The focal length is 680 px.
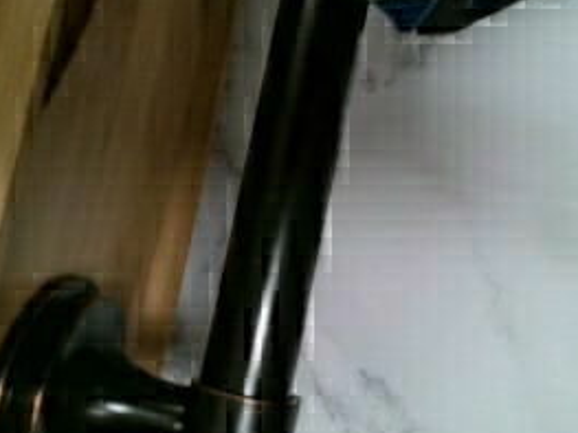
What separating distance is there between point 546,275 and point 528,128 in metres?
0.053

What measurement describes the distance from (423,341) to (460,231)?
1.62 inches

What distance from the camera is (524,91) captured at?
0.246 meters

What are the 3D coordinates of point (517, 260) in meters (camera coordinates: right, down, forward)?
(0.080, 0.015, 0.241)

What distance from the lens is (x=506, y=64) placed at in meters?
0.248

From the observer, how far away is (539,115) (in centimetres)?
24.4

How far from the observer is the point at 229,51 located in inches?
10.16

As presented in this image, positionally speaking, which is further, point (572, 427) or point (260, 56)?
point (260, 56)

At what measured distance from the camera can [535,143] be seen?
0.244 meters

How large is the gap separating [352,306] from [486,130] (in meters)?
0.080

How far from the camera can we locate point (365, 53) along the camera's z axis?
255 mm

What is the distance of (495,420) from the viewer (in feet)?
0.773

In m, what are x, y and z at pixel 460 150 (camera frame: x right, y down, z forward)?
(0.062, -0.024, 0.247)

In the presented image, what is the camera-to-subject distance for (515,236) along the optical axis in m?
0.241

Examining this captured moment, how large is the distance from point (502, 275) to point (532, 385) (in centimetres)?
3.8

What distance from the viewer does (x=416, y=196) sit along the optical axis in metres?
0.247

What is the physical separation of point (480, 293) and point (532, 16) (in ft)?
0.338

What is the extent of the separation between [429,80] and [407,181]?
39 millimetres

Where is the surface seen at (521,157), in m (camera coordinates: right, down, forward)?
(0.083, -0.021, 0.244)
